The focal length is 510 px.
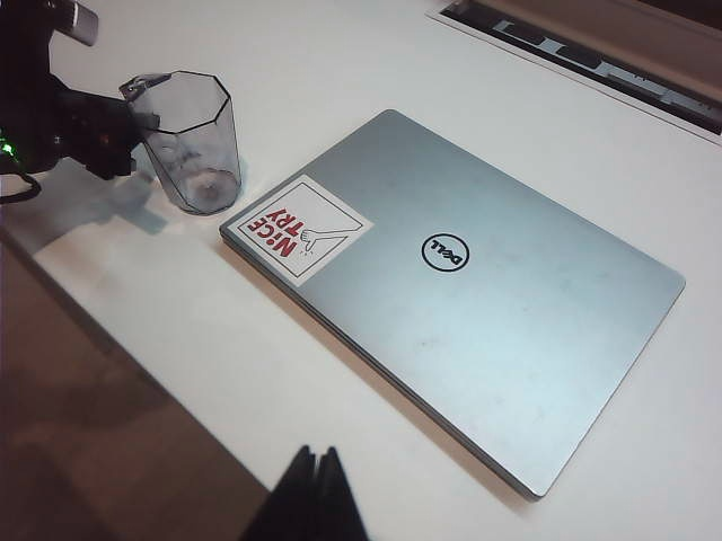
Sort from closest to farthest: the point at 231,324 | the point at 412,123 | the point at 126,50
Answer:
the point at 231,324
the point at 412,123
the point at 126,50

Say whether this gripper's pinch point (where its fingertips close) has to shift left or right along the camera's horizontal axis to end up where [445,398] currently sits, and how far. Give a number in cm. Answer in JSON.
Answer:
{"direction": "right", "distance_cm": 6.3}

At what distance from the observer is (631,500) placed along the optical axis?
0.337 metres

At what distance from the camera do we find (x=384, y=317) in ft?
1.287

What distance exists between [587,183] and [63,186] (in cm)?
50.7

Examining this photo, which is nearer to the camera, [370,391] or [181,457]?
[370,391]

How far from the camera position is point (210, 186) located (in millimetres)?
448

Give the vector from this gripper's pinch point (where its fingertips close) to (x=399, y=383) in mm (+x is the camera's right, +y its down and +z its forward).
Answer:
(32, 45, 271)

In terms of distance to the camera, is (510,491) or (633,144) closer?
(510,491)

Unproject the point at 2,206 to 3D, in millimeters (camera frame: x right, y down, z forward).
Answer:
(-340, -58, 480)

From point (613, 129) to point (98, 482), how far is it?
1125mm

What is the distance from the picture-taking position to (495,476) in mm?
345

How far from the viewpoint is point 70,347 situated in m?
1.244

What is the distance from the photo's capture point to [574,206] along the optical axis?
48.7cm

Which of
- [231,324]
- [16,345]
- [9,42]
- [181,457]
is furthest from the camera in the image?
[16,345]

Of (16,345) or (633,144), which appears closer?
(633,144)

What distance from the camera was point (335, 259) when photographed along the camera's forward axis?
16.66 inches

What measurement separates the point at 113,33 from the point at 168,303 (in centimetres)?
43.1

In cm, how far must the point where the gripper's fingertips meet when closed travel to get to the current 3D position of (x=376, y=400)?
28.5

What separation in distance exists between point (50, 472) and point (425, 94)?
3.527 ft

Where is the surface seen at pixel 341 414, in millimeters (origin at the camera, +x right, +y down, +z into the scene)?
(-19, 104, 368)

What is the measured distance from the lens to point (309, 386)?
38.0 cm

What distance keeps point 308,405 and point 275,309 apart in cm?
8.7

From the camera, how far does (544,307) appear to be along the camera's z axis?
1.309 ft

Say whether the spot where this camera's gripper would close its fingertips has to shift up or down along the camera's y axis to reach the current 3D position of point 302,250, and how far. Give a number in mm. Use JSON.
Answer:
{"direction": "up", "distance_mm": 52}

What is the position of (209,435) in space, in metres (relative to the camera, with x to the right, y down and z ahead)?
(-0.110, 0.117, 0.360)

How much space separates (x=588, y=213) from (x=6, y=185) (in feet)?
1.820
